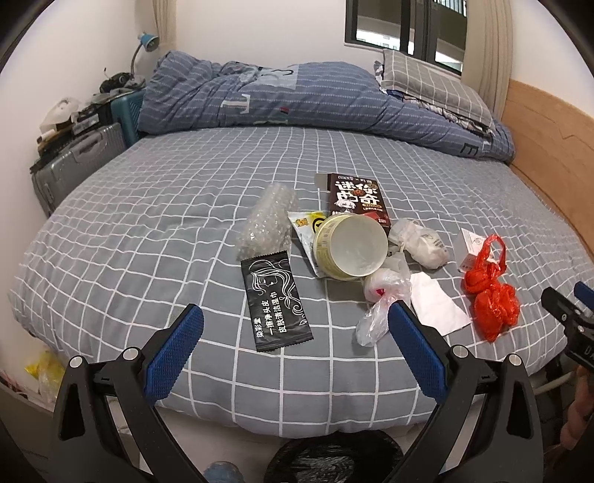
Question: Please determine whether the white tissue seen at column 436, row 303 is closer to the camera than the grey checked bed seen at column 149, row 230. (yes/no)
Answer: Yes

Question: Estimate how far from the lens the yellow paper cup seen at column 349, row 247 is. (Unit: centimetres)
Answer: 24

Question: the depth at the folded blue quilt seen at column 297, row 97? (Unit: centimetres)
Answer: 76

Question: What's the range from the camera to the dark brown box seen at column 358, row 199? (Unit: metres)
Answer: 0.35

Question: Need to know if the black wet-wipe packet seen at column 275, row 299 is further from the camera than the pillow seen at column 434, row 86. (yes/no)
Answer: No

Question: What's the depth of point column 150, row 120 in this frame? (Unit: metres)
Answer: 0.74

